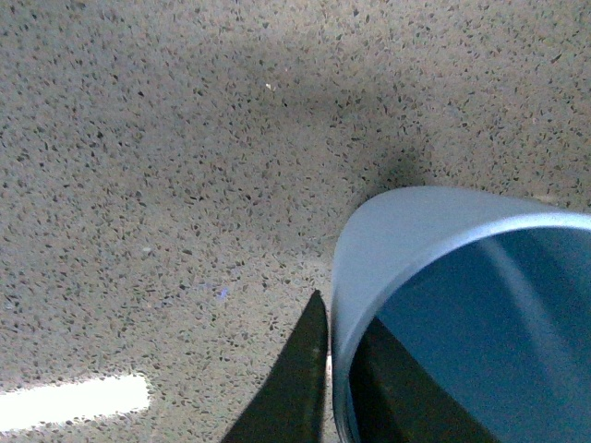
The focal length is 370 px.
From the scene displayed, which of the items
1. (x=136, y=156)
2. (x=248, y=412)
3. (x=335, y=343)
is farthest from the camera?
(x=136, y=156)

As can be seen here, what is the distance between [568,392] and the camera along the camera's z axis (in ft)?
0.360

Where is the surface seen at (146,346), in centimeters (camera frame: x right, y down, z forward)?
(-7.2, 5.8, 17.8)

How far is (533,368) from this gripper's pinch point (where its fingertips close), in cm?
7.7

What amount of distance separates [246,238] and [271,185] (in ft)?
0.092

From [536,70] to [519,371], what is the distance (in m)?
0.144

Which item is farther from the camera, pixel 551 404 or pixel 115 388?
pixel 115 388

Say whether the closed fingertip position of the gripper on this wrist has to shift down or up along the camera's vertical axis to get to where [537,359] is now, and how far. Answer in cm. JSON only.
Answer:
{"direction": "down", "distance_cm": 2.3}

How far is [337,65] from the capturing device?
171 mm

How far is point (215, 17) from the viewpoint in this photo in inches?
6.47

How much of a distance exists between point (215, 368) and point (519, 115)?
19.5 centimetres

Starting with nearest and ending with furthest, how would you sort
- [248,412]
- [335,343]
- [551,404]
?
[248,412]
[335,343]
[551,404]

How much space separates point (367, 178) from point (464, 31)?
0.084m

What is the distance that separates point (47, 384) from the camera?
0.577 feet

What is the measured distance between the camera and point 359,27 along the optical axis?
6.70 inches

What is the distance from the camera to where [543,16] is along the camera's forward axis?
177 mm

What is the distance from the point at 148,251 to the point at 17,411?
0.332 ft

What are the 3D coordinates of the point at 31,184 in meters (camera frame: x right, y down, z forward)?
(-0.118, -0.019, 0.164)

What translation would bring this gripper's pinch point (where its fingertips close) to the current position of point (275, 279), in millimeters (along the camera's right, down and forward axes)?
(-18, 4, 77)

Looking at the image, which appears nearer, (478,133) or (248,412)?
(248,412)

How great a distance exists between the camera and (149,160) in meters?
0.167

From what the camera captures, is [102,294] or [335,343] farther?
[102,294]

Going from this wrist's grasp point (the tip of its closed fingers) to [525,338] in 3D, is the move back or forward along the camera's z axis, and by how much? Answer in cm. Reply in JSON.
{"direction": "forward", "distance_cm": 2.6}

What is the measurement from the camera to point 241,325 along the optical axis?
18.0 cm

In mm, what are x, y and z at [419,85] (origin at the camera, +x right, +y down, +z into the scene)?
(59, -68, 175)

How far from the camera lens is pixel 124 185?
0.549ft

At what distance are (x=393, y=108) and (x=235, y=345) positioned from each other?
138 millimetres
